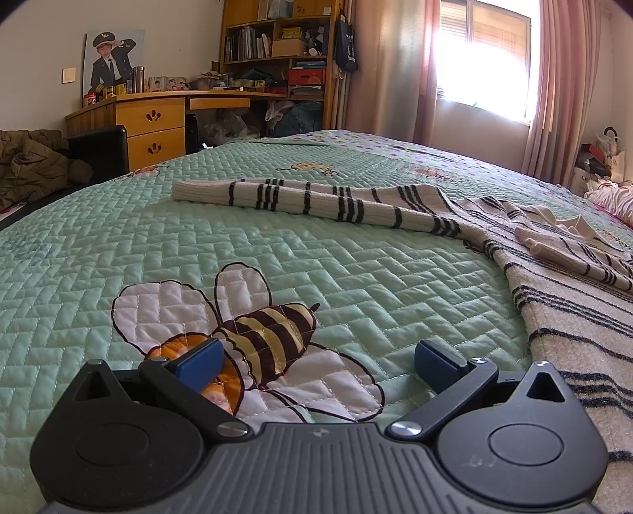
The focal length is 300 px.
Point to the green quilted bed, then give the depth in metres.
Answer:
(118,245), 0.238 metres

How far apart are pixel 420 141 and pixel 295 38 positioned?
4.195 feet

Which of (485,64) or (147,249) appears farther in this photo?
(485,64)

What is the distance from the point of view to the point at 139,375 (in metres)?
0.08

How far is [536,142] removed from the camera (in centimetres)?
173.8

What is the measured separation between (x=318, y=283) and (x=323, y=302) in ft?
0.08

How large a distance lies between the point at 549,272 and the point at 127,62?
6.531 ft

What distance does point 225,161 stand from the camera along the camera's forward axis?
0.56 metres

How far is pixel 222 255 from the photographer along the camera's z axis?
0.774 ft

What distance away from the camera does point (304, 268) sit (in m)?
0.23

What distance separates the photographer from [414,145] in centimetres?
135.0

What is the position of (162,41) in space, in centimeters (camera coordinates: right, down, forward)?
(-104.7, -152.6, 129.1)

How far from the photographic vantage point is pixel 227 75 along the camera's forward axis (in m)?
1.83

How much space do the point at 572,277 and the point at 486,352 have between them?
17.6 centimetres

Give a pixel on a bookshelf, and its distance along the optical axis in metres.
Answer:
(277,43), 1.755 metres

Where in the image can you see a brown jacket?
[35, 166]

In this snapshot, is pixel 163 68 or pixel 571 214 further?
pixel 163 68

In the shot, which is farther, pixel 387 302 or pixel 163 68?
pixel 163 68

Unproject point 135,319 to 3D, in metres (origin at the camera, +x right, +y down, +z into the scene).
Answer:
(-0.119, 0.030, 0.161)

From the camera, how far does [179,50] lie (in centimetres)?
146.5
